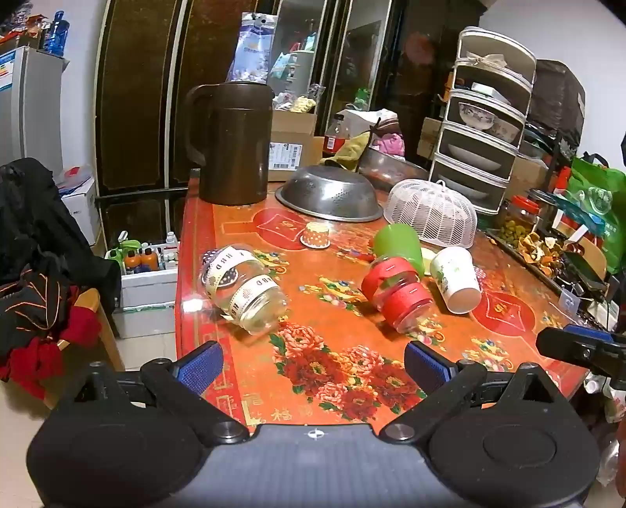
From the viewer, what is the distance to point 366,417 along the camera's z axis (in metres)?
0.241

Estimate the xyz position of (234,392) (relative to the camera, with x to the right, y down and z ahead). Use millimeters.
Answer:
(-70, 106, 242)

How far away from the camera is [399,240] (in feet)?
1.341

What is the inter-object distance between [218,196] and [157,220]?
2.522ft

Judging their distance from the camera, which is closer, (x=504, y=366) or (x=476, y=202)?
(x=504, y=366)

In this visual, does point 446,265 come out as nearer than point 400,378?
No

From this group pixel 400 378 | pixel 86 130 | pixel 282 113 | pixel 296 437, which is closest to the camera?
pixel 296 437

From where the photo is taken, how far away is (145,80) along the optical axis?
79.4 cm

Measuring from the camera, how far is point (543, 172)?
84.2 cm

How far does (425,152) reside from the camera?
139.9cm

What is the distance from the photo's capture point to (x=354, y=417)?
0.787ft

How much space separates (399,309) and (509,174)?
690 mm

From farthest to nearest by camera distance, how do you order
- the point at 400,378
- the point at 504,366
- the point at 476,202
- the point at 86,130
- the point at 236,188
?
1. the point at 86,130
2. the point at 476,202
3. the point at 236,188
4. the point at 504,366
5. the point at 400,378

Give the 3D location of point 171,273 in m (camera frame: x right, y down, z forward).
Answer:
(-0.570, -0.011, 1.087)

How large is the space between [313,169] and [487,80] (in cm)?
53.9

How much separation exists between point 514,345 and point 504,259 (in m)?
0.350

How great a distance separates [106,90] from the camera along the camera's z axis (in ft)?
2.410

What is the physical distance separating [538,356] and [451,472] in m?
0.436

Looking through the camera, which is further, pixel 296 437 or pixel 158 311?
pixel 158 311

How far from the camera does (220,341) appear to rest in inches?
11.37

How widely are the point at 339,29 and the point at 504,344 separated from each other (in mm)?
1364

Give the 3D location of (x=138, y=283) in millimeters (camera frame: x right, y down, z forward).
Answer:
(-702, 32, 1026)

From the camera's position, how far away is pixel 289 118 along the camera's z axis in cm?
67.8
